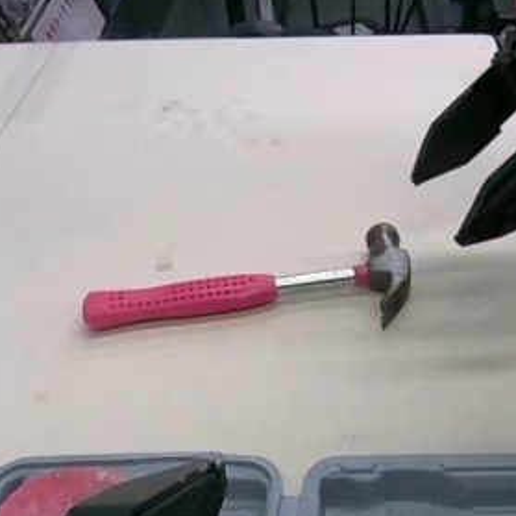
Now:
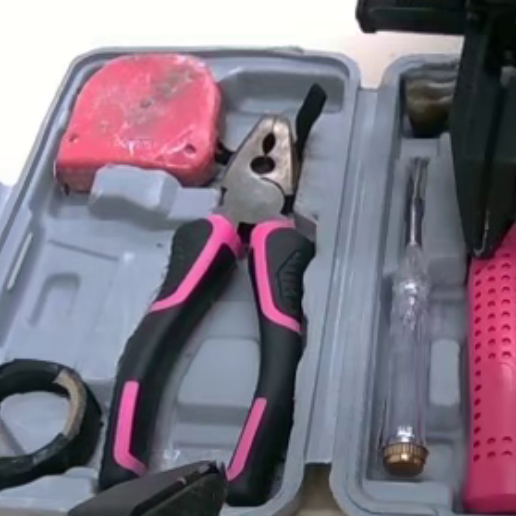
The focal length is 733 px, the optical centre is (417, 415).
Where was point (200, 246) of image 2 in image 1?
out of view
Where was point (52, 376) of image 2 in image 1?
out of view
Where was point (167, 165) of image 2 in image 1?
out of view
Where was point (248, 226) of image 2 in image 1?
out of view
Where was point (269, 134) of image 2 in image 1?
out of view
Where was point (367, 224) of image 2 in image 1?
out of view
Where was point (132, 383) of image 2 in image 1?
out of view
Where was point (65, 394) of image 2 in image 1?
out of view
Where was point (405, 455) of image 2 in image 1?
out of view
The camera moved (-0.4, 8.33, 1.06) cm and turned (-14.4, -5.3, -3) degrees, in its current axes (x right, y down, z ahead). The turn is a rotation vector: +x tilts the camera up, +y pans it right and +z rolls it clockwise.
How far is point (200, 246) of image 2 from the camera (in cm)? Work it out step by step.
In image 1: out of view, so can't triangulate
Estimated depth ~ 24.2 cm
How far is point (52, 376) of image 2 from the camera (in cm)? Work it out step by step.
In image 1: out of view, so can't triangulate
Estimated depth ~ 22.8 cm
